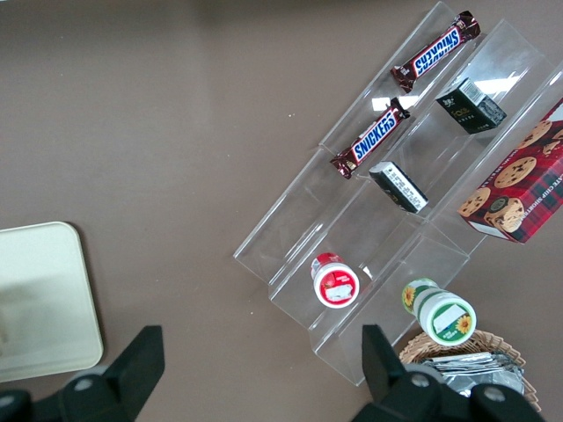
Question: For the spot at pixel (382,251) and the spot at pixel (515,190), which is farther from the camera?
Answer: spot at pixel (382,251)

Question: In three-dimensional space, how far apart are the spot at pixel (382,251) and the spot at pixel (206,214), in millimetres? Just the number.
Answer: 302

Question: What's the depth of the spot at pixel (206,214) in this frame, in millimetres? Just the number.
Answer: 581

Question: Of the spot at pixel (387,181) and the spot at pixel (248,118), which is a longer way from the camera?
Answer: spot at pixel (248,118)

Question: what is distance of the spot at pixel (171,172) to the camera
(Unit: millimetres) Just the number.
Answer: 573

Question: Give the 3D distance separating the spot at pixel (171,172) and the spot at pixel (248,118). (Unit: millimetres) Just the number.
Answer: 155

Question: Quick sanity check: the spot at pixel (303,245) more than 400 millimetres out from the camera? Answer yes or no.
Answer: Yes

